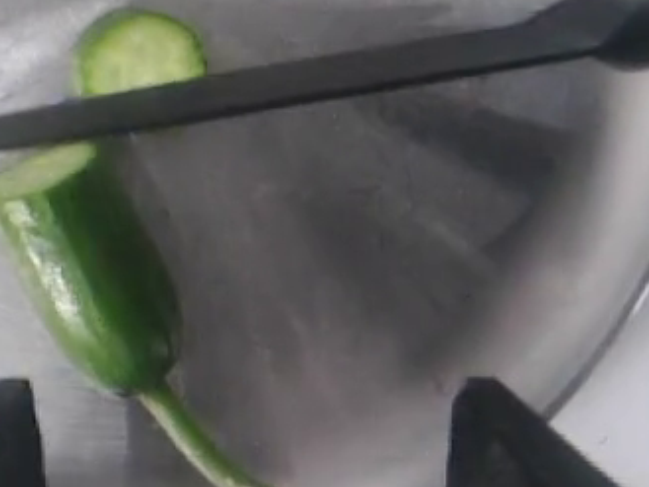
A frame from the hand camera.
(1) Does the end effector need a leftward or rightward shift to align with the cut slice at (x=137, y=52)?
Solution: Confirmed: left.
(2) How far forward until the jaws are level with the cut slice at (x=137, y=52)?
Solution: 9.4 cm along the approach axis.
